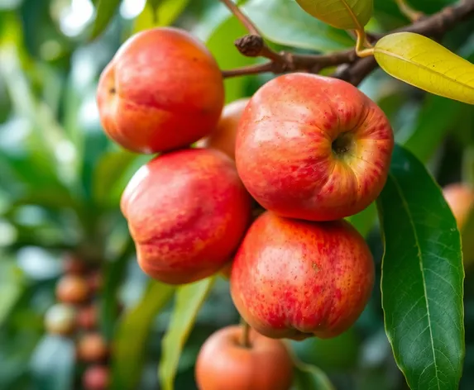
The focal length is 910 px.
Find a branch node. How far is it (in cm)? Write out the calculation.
Position in the image: (250, 45)
Endpoints: (234, 44), (264, 46)
Size in the image = sqrt((264 - 234)^2 + (46 - 44)^2) = 30 px
Physical size ≈ 1.4 cm
Distance = focal length * physical size / size in the image = 910 * 1.4 / 30 = 42.5 cm
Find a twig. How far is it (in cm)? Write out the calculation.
Position in the image: (249, 70)
Endpoints: (222, 74), (273, 66)
Size in the image = sqrt((273 - 222)^2 + (74 - 66)^2) = 52 px
Physical size ≈ 2.6 cm
Distance = focal length * physical size / size in the image = 910 * 2.6 / 52 = 45.5 cm
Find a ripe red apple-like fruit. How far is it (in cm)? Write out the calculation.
Position in the image: (313, 147)
Endpoints: (239, 126), (388, 168)
Size in the image = sqrt((388 - 239)^2 + (168 - 126)^2) = 155 px
Physical size ≈ 7.1 cm
Distance = focal length * physical size / size in the image = 910 * 7.1 / 155 = 41.7 cm
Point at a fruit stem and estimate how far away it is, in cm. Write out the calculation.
Position in the image: (245, 334)
Endpoints: (242, 318), (246, 347)
Size in the image = sqrt((246 - 242)^2 + (347 - 318)^2) = 29 px
Physical size ≈ 1.7 cm
Distance = focal length * physical size / size in the image = 910 * 1.7 / 29 = 53.3 cm
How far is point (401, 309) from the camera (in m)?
0.429
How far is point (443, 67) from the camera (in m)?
0.402
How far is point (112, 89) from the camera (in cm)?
46.5
